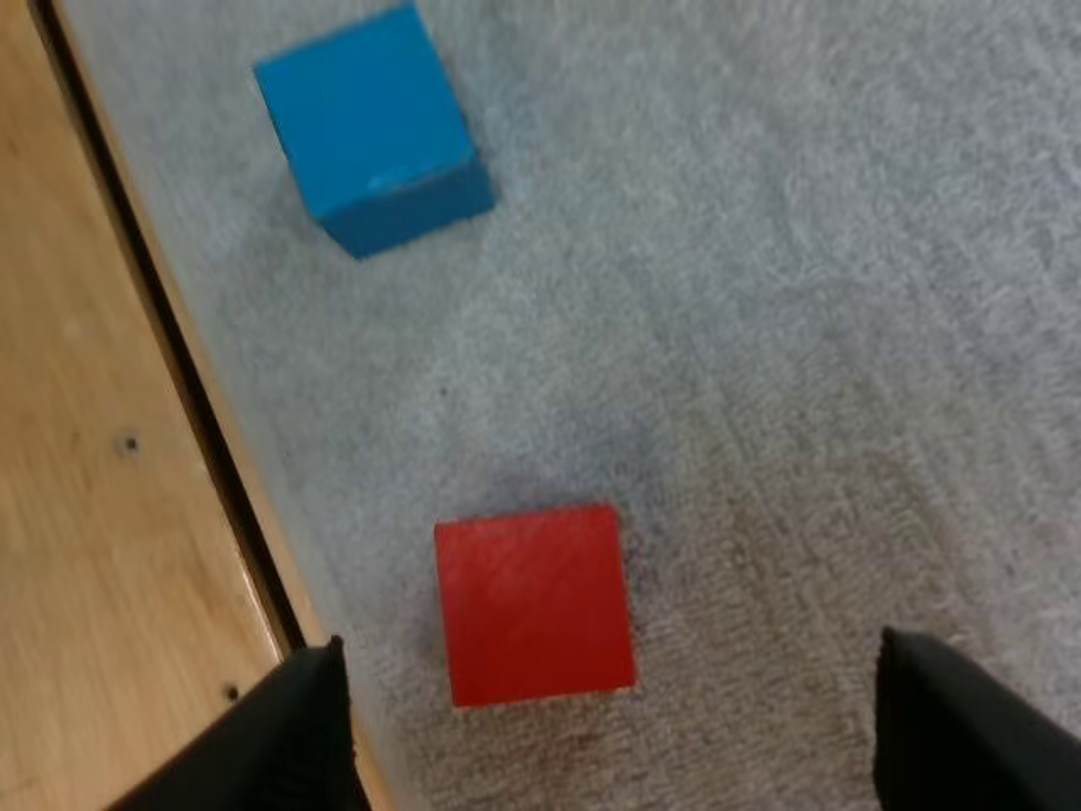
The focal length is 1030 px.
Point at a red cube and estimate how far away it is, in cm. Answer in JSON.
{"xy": [531, 583], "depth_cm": 22.0}
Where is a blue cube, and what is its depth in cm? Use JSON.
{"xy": [374, 136], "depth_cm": 23.0}
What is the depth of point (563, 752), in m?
0.254
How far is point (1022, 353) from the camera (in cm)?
25.9
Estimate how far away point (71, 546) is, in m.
0.264
